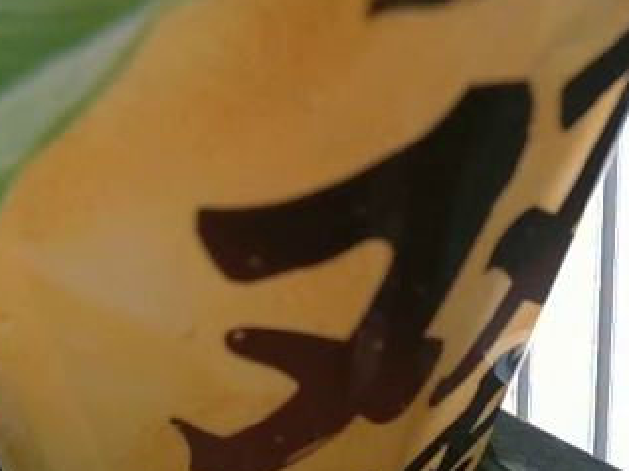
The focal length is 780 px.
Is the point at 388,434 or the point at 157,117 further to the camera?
the point at 388,434

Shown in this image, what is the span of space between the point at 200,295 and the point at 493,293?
0.023 meters

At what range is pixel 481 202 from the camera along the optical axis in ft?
0.176

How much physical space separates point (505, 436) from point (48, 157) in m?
0.073

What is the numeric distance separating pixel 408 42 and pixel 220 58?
1.1cm

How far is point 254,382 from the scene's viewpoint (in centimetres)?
5.8

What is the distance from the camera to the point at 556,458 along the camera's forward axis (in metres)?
0.092

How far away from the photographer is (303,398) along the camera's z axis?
6.0 cm

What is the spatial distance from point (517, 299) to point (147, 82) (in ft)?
0.118

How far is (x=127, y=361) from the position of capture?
2.20 inches

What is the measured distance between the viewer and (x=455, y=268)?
57mm

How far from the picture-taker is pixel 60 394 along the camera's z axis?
59mm

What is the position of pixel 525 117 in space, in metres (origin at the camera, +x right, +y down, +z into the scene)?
(0.013, -0.007, 0.051)

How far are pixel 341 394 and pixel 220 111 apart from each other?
2.6cm

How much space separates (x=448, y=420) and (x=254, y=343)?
0.080ft

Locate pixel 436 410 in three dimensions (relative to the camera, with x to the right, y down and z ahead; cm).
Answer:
(1.0, 1.5, 6.8)

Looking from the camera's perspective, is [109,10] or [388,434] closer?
[109,10]

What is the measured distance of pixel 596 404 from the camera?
302 mm

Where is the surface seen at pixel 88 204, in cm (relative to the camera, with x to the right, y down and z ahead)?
(-1.4, -0.2, 4.8)

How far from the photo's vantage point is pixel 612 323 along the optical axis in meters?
0.302
